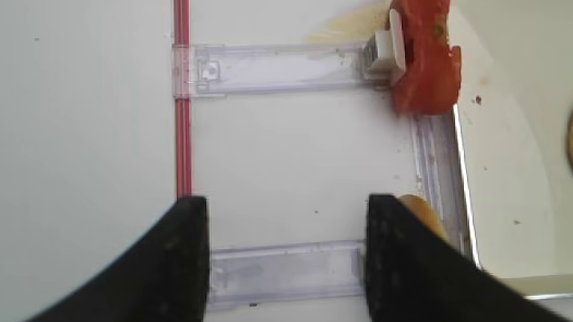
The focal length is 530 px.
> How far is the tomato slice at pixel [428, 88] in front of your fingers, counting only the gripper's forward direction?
207 millimetres
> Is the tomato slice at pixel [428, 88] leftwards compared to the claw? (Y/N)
N
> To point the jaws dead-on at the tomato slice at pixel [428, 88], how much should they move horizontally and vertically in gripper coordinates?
right: 89 millimetres, down: 38 millimetres
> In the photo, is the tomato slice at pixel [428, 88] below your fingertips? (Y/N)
N
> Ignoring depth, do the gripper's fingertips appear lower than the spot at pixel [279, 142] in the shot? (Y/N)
Y
